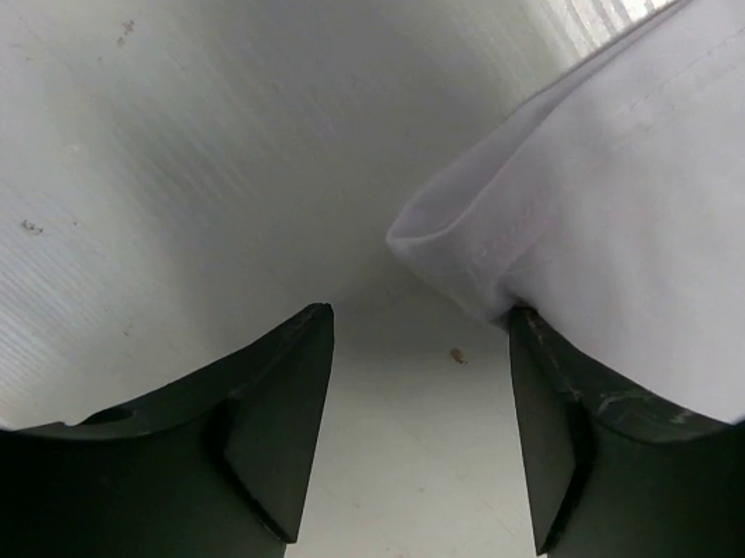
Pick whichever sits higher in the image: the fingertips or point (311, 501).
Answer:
the fingertips
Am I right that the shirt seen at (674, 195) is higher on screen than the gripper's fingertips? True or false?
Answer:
true
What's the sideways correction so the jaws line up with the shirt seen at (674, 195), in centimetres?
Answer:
right 6.2 centimeters
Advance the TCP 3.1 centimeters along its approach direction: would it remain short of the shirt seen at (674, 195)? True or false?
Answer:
false
